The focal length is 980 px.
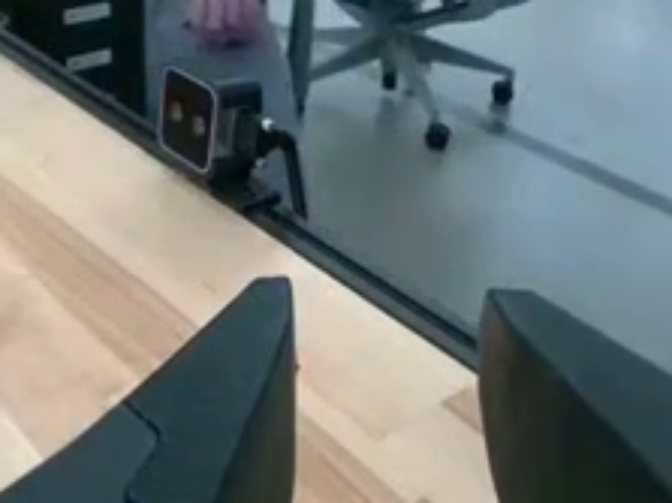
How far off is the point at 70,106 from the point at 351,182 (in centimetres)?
148.4

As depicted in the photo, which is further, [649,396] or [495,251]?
[495,251]

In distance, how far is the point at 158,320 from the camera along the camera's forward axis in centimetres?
38.6

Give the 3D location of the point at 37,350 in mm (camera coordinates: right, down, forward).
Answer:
(-112, 37, 366)

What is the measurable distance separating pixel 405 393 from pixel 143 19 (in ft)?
1.977

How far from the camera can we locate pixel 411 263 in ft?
5.811

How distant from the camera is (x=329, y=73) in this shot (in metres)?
2.237

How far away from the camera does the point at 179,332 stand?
0.382 metres

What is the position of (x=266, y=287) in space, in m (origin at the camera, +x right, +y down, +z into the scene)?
(-0.008, 0.004, 0.106)

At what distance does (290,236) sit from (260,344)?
0.358 m

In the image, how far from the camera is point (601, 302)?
172.1cm

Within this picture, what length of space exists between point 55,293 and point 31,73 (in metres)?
0.231

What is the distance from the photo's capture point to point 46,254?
0.418m

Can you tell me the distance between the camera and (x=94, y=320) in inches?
15.07

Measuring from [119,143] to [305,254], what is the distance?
13.7cm

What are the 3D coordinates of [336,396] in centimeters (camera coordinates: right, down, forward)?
(-0.1, 5.1, 36.0)

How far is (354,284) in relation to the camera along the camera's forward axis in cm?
42.1

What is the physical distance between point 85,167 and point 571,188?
1.693 m

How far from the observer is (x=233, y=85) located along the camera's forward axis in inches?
17.36
